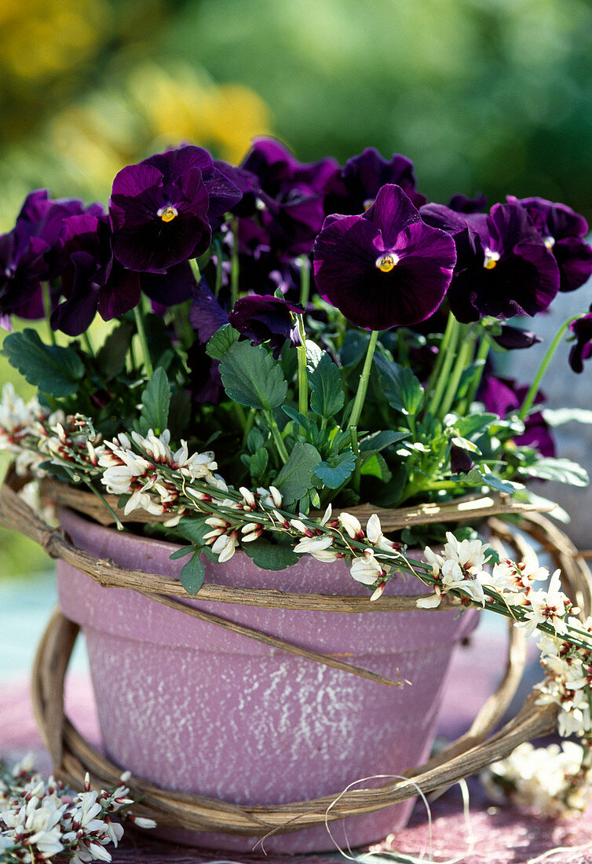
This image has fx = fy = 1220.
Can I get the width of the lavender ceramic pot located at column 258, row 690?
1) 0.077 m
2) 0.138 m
2) 0.138 m
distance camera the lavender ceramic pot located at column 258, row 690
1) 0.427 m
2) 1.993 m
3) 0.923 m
1) 0.427 m
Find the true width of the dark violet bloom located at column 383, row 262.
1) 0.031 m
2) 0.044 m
2) 0.044 m
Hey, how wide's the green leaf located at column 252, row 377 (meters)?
0.019 m
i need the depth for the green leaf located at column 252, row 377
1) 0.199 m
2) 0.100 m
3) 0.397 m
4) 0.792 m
3) 0.397 m
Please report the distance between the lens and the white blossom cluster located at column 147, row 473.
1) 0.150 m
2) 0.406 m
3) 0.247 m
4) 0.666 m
2) 0.406 m
